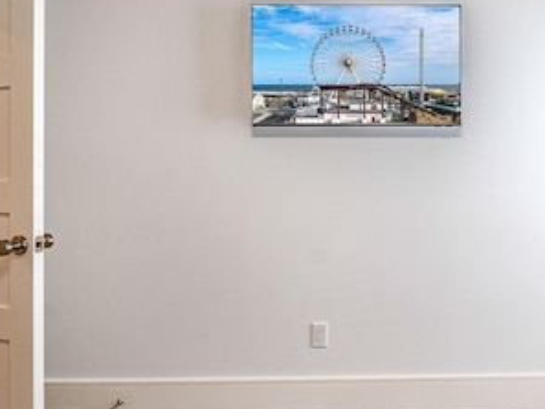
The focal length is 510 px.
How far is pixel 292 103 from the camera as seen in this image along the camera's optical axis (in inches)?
94.0

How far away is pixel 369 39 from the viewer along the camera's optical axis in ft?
7.46

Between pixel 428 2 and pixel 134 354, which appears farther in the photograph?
pixel 134 354

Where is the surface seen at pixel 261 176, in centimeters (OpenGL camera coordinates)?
(-3, 14, -250)

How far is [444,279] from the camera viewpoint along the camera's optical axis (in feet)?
7.71

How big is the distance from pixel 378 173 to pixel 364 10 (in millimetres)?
774

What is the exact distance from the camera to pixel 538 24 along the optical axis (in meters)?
2.15

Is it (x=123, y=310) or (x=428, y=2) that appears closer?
(x=428, y=2)

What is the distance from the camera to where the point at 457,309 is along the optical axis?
2.35 meters

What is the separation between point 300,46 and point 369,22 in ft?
1.13

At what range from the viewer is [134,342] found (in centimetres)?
266

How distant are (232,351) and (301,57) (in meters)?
1.43

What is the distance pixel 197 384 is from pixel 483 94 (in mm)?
1939

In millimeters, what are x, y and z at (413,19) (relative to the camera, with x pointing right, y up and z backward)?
(659, 867, -2215)

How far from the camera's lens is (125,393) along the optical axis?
2.66 metres

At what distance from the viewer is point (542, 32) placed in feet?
7.05

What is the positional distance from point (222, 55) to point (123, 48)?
0.47 metres

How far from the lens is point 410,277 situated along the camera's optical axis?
2383 millimetres

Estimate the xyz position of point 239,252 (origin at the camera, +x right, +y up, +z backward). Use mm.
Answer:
(-130, -220, -2539)

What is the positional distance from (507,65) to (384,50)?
602 mm
